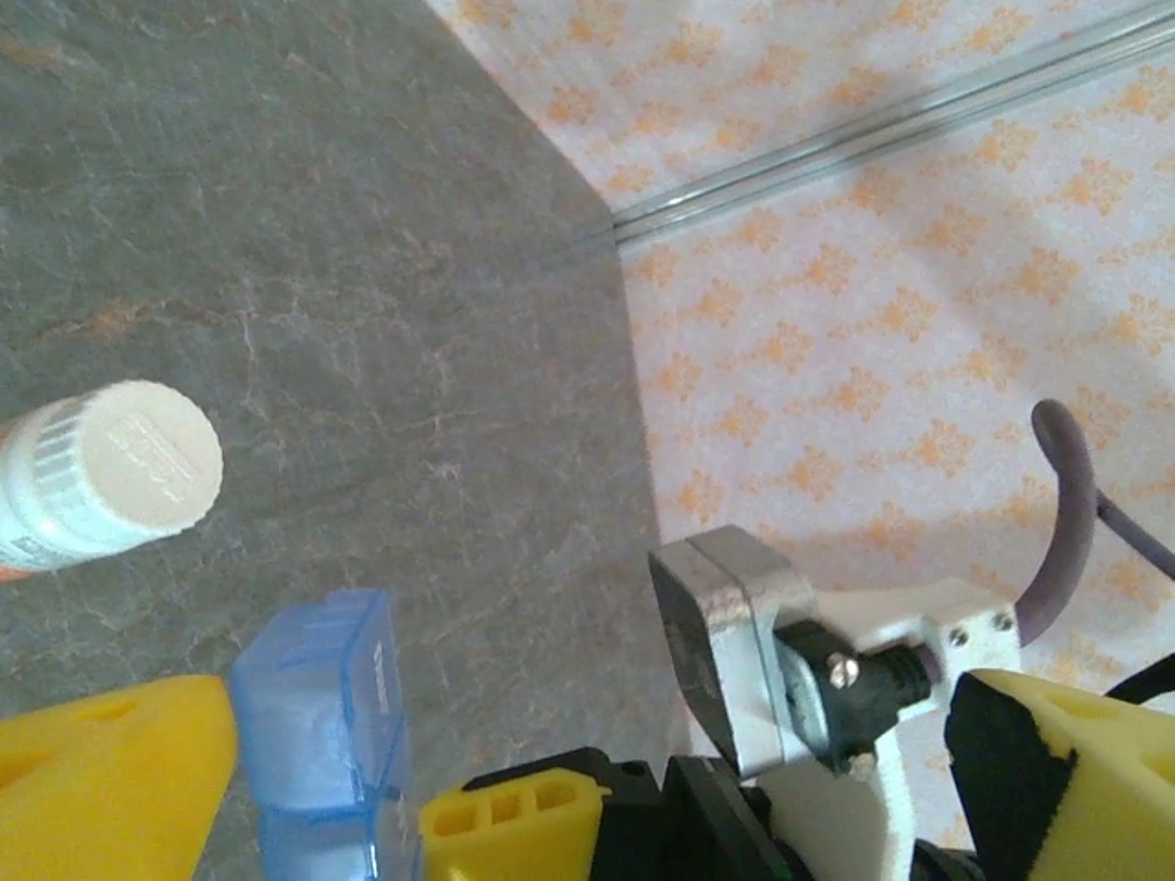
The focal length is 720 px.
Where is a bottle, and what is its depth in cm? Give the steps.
Location: (112, 468)
Edges: (75, 399), (121, 551)
Size in pixels = sqrt((121 - 75)^2 + (551 - 399)^2) = 159 px
Actual size ≈ 3.9 cm
Depth = focal length * actual size / size in pixels = 720 * 3.9 / 159 = 17.7 cm
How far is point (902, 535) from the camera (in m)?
0.70
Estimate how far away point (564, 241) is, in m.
0.69
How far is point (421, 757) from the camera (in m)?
0.36
